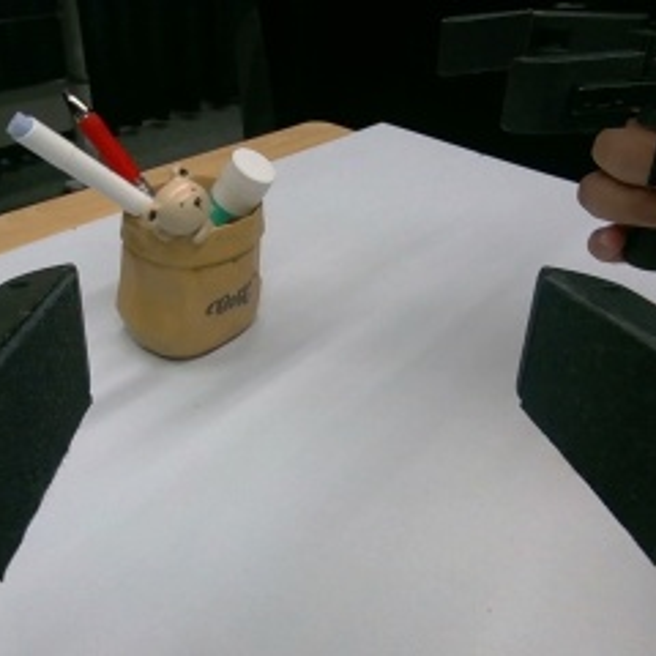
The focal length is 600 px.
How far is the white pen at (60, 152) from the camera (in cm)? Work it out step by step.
Real size: about 7.2 cm
Edges: (11, 120), (149, 212)
Apparent size = sqrt((149 - 11)^2 + (212 - 120)^2) = 166 px
Depth = focal length * real size / apparent size = 600 * 7.2 / 166 = 26.0 cm
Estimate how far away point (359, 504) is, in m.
0.260
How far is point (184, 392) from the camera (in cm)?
31.5
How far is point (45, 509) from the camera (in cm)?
25.3
